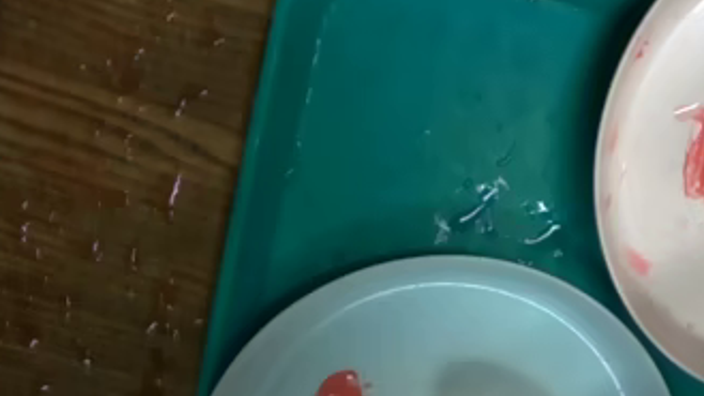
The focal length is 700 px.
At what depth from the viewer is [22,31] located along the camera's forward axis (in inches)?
10.44

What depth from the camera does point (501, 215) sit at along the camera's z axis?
0.852 feet

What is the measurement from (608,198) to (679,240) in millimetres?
38

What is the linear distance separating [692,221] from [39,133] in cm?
23.9

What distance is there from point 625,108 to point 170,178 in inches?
6.48

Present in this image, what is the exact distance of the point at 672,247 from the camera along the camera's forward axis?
0.828 ft

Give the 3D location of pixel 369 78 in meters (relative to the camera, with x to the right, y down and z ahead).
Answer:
(0.007, -0.043, 0.259)

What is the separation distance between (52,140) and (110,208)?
29 millimetres

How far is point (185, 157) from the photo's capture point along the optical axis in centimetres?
26.5

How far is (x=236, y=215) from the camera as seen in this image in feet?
0.831

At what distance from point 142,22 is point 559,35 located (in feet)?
0.483

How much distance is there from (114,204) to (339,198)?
79mm

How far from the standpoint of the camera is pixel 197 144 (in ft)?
0.869

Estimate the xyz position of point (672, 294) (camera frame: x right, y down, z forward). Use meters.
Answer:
(0.125, 0.037, 0.254)

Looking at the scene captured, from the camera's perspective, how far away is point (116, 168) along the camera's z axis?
266 mm

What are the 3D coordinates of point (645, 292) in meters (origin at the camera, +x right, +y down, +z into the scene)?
(0.112, 0.036, 0.251)

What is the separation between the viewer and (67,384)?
271mm

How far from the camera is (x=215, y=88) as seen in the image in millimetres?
264
